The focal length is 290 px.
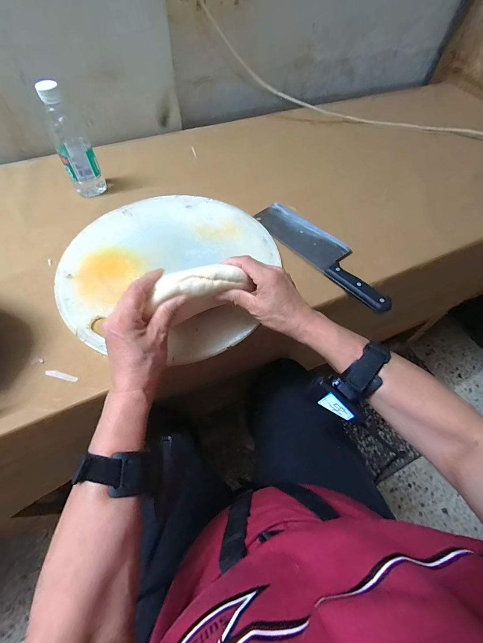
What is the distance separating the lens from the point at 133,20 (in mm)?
558

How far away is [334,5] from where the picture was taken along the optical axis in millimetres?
886

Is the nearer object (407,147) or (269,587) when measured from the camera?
(269,587)

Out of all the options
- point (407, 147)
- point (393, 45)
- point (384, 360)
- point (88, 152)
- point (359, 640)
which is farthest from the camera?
point (393, 45)

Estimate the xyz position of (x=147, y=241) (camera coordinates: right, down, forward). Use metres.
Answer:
(-0.160, -0.137, 0.486)

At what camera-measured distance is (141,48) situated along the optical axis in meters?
0.594

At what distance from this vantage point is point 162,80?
64.4cm

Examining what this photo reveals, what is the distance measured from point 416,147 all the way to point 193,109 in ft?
1.900

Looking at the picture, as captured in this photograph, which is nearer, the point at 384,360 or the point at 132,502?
the point at 132,502

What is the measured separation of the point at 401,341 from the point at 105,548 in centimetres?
115.3

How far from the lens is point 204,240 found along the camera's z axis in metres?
0.496

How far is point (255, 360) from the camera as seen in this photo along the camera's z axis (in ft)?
2.062

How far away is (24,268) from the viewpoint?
1.510 ft

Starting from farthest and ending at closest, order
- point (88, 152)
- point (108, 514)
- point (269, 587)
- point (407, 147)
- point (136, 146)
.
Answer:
point (407, 147), point (136, 146), point (88, 152), point (108, 514), point (269, 587)

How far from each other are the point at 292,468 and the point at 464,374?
0.977 meters

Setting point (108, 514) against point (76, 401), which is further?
point (76, 401)

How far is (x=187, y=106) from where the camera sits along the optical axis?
736 millimetres

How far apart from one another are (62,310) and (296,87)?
2.982ft

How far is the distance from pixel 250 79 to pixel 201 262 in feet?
1.857

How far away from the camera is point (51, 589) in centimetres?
20.8

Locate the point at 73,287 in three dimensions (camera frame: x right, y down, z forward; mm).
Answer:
(-255, -51, 433)

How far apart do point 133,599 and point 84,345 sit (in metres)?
0.275

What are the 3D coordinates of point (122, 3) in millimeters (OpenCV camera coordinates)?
(-223, -598, 536)
